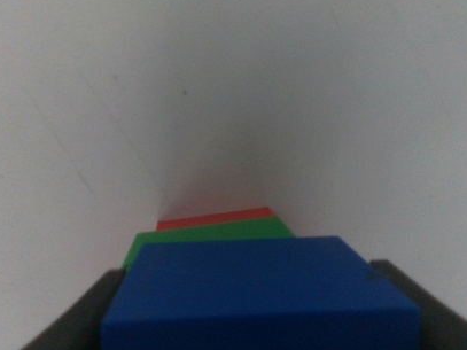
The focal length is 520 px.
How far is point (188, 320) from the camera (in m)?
0.09
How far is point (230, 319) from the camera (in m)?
0.09
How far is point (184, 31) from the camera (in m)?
0.22
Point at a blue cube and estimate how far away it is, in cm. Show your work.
Position in the image: (261, 309)
Edges: (110, 308), (417, 308)
Apparent span = 417 - 110 = 307 px
Physical span ≈ 5.6 cm
Distance from the camera = focal length * physical span / apparent span = 520 * 5.6 / 307 = 9.5 cm
